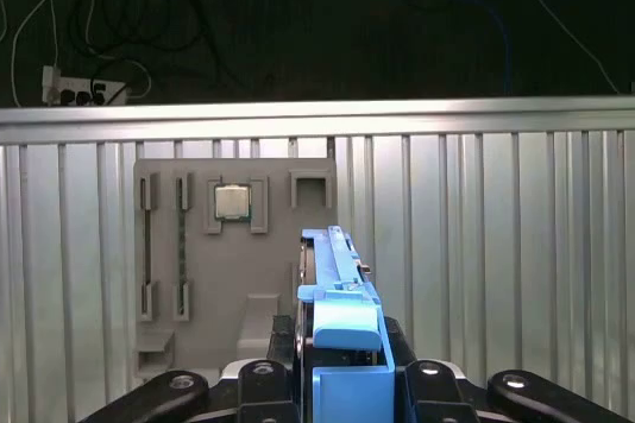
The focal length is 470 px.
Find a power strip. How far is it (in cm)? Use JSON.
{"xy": [71, 83], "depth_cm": 128.5}
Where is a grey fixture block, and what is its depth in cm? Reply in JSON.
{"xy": [234, 275], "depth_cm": 48.2}
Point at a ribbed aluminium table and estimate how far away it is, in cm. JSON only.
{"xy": [503, 256], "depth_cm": 50.8}
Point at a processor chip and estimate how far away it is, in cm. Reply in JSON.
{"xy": [232, 201], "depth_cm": 47.1}
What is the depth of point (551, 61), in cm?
136.4
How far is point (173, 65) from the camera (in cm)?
131.0
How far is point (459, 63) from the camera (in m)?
1.351
